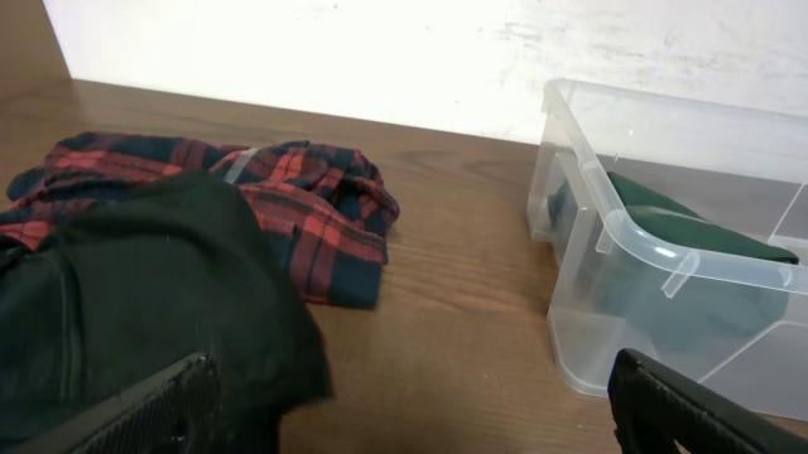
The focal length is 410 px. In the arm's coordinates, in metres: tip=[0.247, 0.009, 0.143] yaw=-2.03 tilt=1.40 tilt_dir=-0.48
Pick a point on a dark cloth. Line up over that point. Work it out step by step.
Dark cloth: at (309, 184)
Going straight down, the gripper lands: below the image
Error right in the image: about -0.067 m
Error up in the image: about 0.233 m
Image right, in the arm's axes = (cos(yaw), sin(yaw)) = (cos(-2.03), sin(-2.03)) = (-0.443, -0.896)
Image up, in the arm's axes = (-sin(yaw), cos(yaw)) = (0.896, -0.443)
Move = error right * image right + error up * image up = -0.067 * (-0.443, -0.896) + 0.233 * (0.896, -0.443) = (0.238, -0.043) m
Target = tip + move = (0.247, 0.009) + (0.238, -0.043) = (0.485, -0.034) m
Distance to move = sqrt(0.238^2 + (-0.043)^2) = 0.242 m
Lined up to begin with (within 0.02 m)? 0.242 >= 0.02, so no
